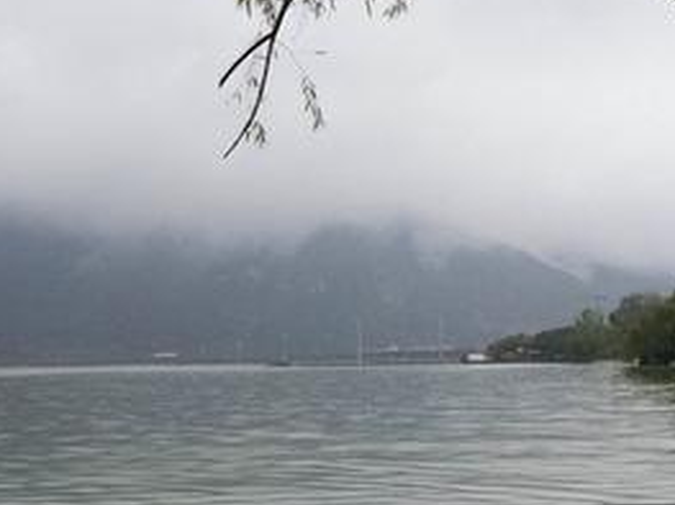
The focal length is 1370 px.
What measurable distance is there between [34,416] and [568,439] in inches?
1110

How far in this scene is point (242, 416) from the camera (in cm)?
5628

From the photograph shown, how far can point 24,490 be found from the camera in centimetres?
2546

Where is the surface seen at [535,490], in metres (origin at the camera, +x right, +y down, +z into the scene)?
(3.42, 4.13, 23.40)

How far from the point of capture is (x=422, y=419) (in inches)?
2034

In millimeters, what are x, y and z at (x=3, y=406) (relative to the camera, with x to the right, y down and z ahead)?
(-16922, 7881, 70942)

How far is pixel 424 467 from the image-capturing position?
94.7 ft

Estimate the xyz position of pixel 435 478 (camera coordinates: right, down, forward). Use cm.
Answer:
(190, 439, 2637)

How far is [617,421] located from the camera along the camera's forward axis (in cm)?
4616

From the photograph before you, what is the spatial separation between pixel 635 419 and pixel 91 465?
75.8ft

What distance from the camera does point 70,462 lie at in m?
32.0

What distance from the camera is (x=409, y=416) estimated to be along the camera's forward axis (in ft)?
178

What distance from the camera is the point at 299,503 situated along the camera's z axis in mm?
22351

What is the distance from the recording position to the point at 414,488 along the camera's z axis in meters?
24.4
